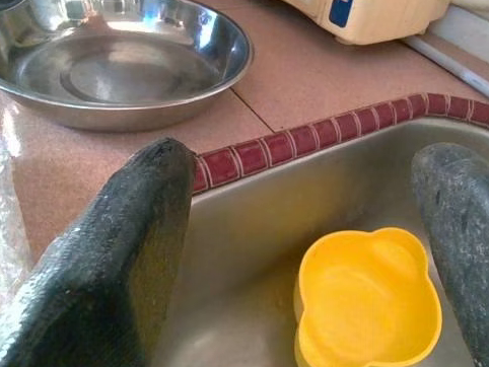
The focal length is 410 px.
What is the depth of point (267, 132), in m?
0.25
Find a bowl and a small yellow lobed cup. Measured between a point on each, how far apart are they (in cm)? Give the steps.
Bowl: pixel (99, 58), depth ≈ 27.9 cm
Small yellow lobed cup: pixel (368, 310), depth ≈ 30.3 cm
Gap in the image plane ≈ 26.6 cm
Depth gap = 30.3 − 27.9 = 2.4 cm
Straight-line distance = √(gap in the image plane² + depth gap²) = √(26.6² + 2.4²) = 26.7 cm
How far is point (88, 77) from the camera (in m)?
0.26
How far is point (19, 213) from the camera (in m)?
0.13
